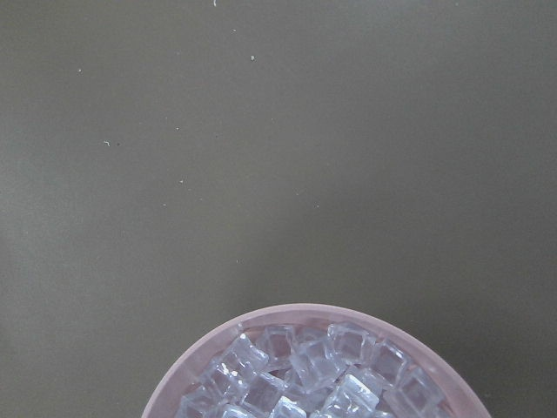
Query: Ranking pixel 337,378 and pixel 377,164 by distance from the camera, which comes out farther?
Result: pixel 377,164
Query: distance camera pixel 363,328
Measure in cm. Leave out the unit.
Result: 22.6
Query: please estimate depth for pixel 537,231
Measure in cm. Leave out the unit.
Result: 29.0
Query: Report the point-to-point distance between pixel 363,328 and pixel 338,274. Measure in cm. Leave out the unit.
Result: 8.6
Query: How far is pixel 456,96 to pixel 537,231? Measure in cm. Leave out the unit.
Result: 11.8
